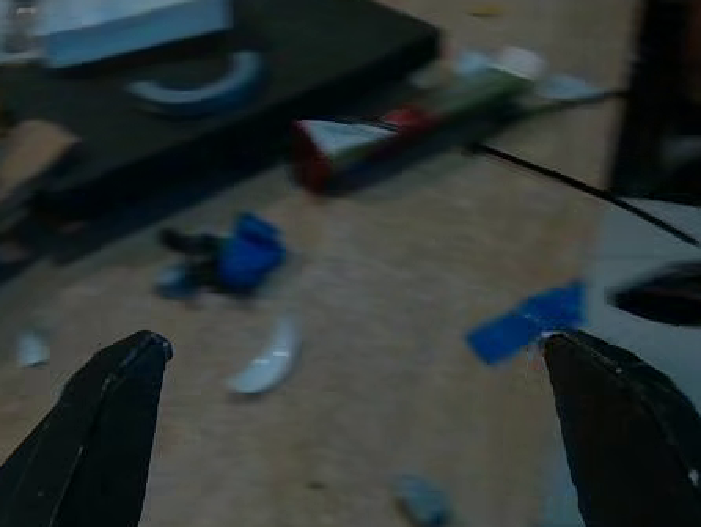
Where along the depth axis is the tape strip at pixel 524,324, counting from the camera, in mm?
260 mm.

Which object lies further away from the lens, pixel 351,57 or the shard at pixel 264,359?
Pixel 351,57.

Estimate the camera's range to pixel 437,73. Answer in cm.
41.3 cm.

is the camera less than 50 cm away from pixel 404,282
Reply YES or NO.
YES.

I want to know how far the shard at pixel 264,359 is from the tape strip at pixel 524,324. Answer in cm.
10.6 cm.

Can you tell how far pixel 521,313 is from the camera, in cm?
26.4 cm.

